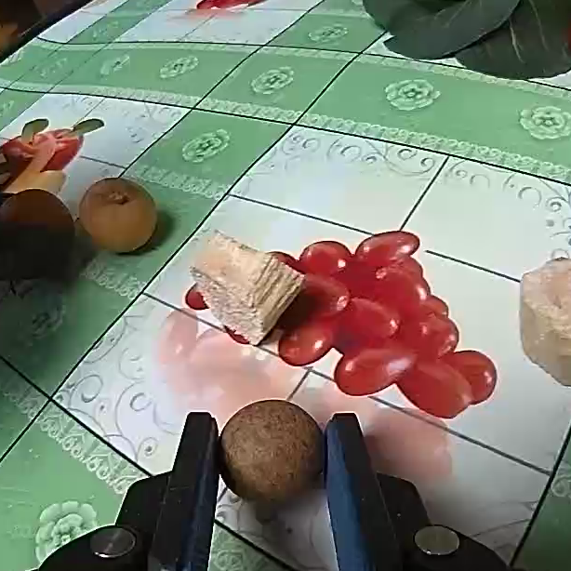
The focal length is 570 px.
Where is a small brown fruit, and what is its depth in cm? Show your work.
Position in the image: (268, 442)
Opposite edges: (272, 399), (272, 503)
Span in the image = 503 - 399 = 104 px
True span: about 2.2 cm
Depth = focal length * true span / span in the image = 570 * 2.2 / 104 = 12.1 cm
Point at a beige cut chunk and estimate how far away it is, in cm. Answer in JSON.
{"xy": [247, 286], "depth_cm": 14.7}
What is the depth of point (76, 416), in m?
0.162
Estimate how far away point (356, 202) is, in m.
0.188
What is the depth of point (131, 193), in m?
0.195
